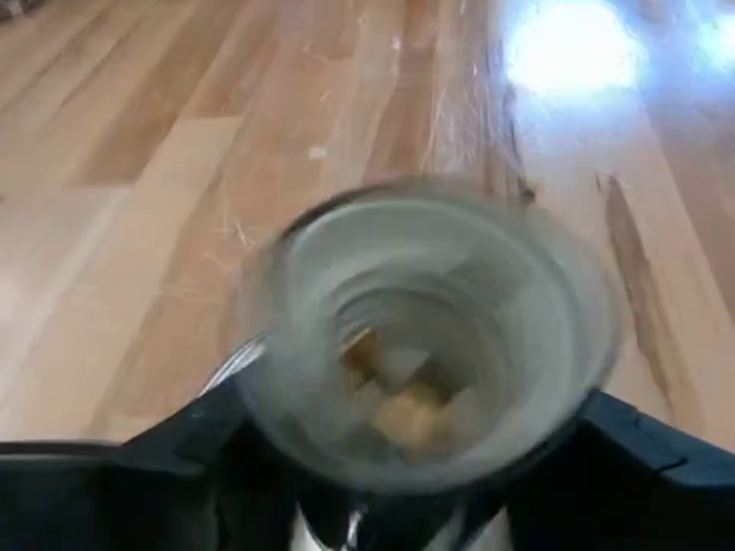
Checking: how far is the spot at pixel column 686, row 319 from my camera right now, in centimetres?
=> In camera coordinates, the spot at pixel column 686, row 319 has a depth of 15.8 centimetres.
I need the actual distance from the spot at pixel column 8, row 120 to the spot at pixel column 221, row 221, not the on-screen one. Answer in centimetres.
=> Straight-line distance, the spot at pixel column 8, row 120 to the spot at pixel column 221, row 221: 19.9 centimetres.
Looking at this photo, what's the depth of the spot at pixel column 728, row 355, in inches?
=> The estimated depth of the spot at pixel column 728, row 355 from the camera is 5.9 inches.
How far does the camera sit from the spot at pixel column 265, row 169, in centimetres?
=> Looking through the camera, the spot at pixel column 265, row 169 is about 23.0 centimetres away.
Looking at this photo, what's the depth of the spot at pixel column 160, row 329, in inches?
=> Looking through the camera, the spot at pixel column 160, row 329 is about 6.9 inches away.
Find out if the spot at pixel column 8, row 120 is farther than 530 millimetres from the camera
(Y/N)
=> N
